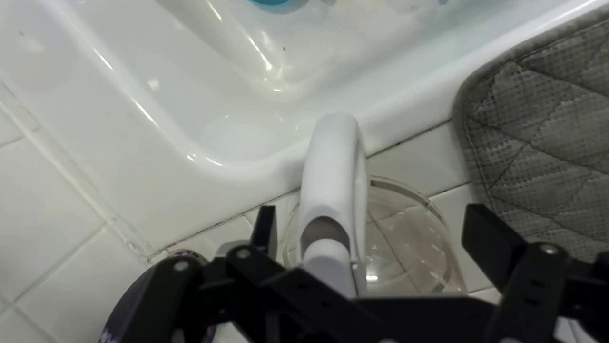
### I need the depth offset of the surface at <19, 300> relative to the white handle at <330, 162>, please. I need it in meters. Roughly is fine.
0.09 m

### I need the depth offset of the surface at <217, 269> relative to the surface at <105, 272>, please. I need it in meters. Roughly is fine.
-0.24 m

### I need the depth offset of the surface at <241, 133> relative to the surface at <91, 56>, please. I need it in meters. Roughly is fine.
0.07 m

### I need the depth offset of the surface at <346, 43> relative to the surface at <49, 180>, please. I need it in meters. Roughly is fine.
0.08 m

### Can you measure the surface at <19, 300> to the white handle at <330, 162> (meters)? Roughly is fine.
0.28 m

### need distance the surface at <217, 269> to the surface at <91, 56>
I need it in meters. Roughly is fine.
0.27 m

